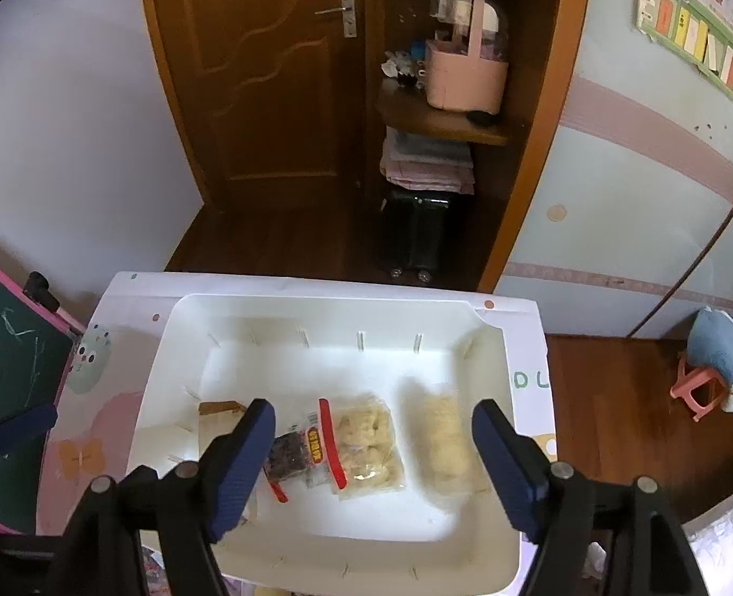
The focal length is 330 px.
how far apart the blurred yellow bag at (444, 442) and the point at (545, 402)
I need it in centimetres. A rough figure will do. Use a full sentence. -> The estimated distance from the point at (545, 402) to the blurred yellow bag at (444, 442) is 15 cm.
I'd like to know the distance between the point at (260, 260) and the point at (594, 414). I need it in centimetres. A rough figure will do. Use a full sentence. -> The distance of the point at (260, 260) from the point at (594, 414) is about 145 cm.
Give me the range from the camera to the blurred yellow bag at (444, 442). I need it in centimetres. A rough figure will do. Use a full sentence. -> Looking through the camera, the blurred yellow bag at (444, 442) is about 24 cm away.
What distance is the point at (345, 496) from the camera at? I need it in centimetres. A rough figure will do. Use a full sentence. -> From where the picture was taken, the point at (345, 496) is about 25 cm away.
quick q: the point at (296, 360) farther from cam than the point at (243, 291)? Return a boolean. -> false
